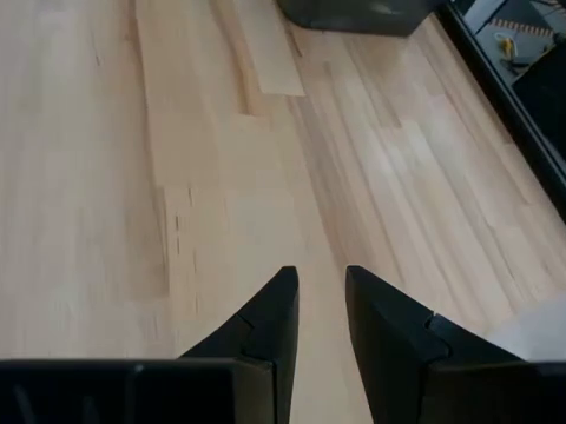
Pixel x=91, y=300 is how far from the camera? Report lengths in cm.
20.1
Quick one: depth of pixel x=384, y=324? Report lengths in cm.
7.9
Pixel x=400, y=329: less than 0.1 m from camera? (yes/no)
Yes
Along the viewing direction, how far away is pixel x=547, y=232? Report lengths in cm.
36.2
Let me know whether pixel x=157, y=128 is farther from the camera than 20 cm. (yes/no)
Yes
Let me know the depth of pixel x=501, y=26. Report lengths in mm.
2649
